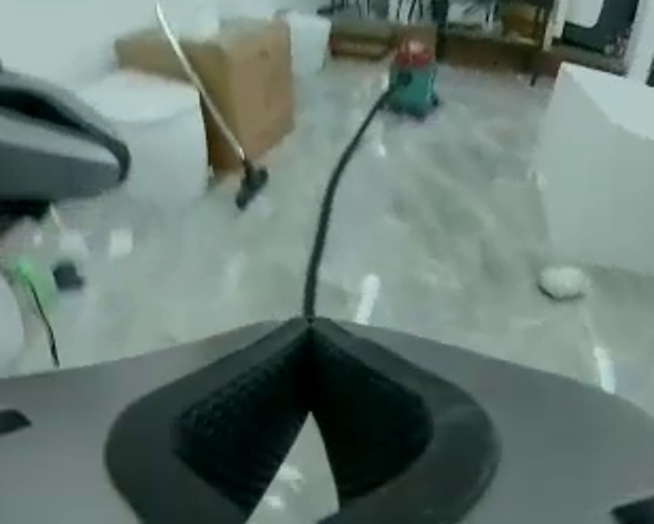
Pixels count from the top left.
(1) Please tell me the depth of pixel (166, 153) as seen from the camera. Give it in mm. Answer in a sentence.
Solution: The distance between the lens and pixel (166, 153) is 1103 mm.
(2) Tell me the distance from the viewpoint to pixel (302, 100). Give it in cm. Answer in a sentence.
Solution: In camera coordinates, pixel (302, 100) has a depth of 208.3 cm.
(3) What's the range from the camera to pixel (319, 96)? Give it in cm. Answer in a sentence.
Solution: The distance between the lens and pixel (319, 96) is 212.6 cm.
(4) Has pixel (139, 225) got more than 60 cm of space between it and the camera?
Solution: yep
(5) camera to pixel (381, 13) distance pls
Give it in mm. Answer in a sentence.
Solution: Pixel (381, 13) sits 3368 mm from the camera.
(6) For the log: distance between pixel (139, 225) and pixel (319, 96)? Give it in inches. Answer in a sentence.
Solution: As the crow flies, pixel (139, 225) to pixel (319, 96) is 61.9 in.
